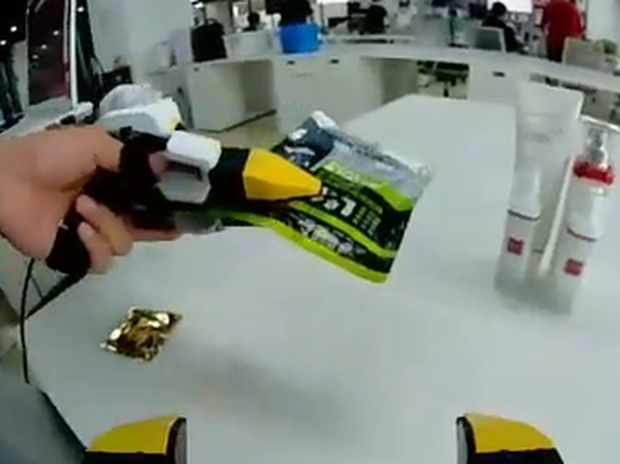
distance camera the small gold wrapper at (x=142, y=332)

32 centimeters

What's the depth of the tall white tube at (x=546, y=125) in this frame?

26 centimeters

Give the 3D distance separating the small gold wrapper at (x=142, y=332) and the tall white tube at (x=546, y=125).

40 centimeters

